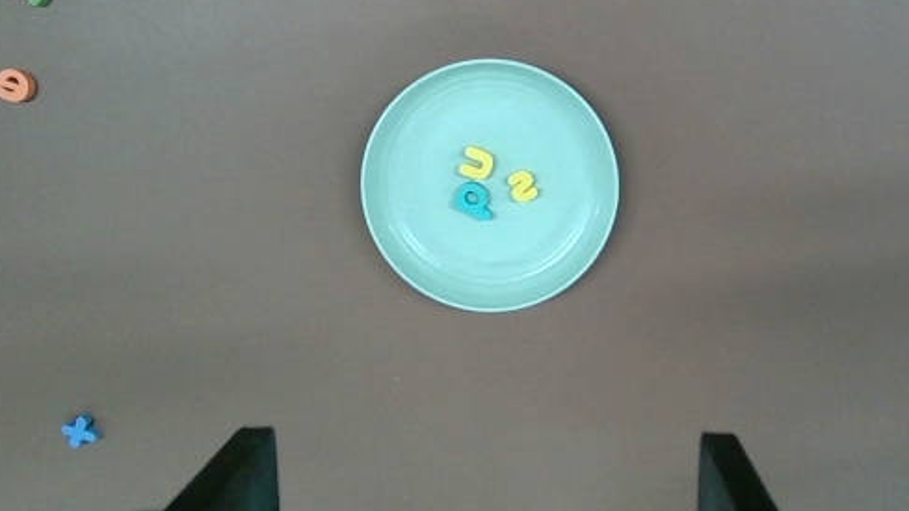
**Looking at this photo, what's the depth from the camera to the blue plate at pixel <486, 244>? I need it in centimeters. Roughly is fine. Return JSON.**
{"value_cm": 58}

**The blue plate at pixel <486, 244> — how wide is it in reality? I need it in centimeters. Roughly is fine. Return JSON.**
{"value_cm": 20}

